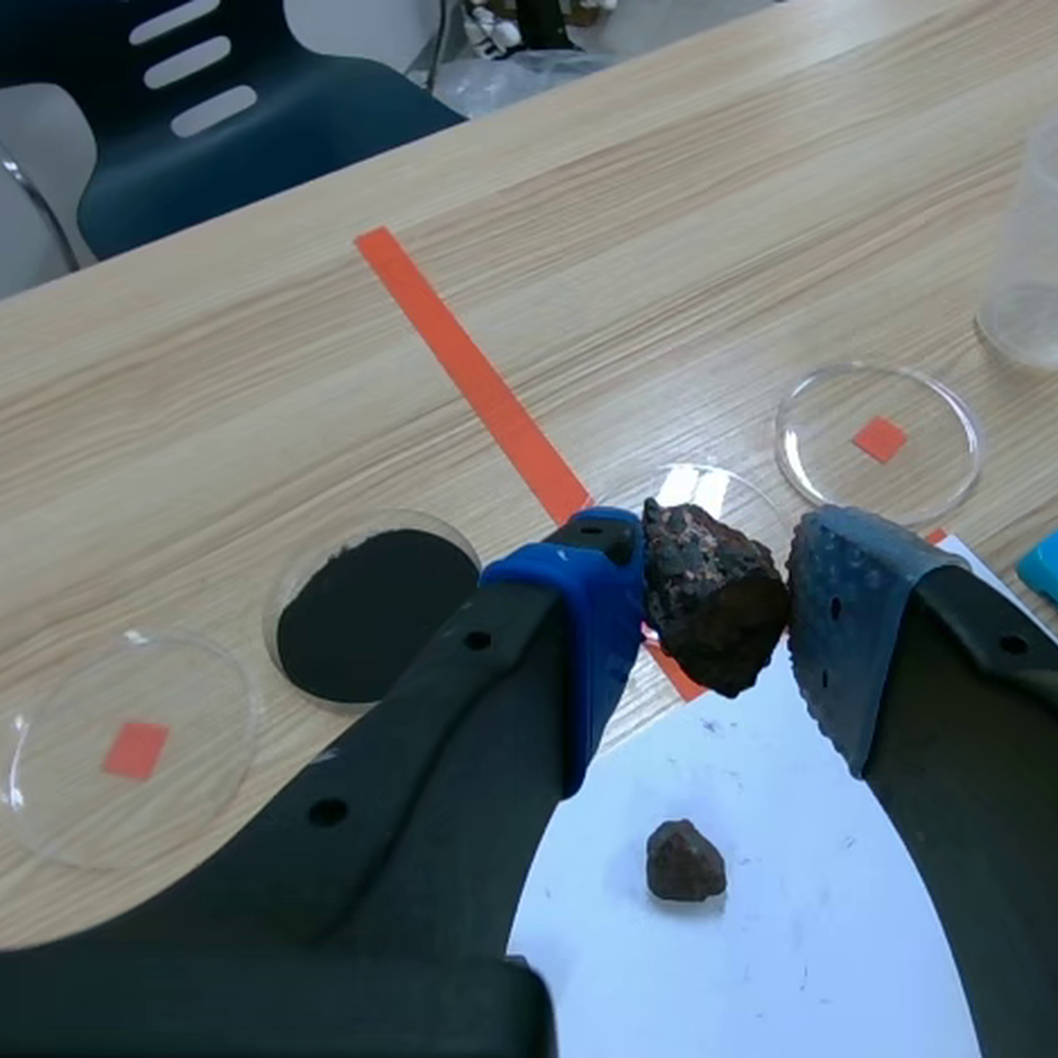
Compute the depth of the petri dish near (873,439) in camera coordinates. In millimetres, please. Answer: 403 mm from the camera.
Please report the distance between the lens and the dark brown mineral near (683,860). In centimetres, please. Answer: Somewhere near 28.6 cm.
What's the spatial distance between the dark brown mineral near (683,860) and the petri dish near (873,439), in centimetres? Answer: Roughly 21.2 cm in a straight line.
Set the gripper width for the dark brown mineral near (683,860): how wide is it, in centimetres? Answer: Around 2.4 cm, I'd say.
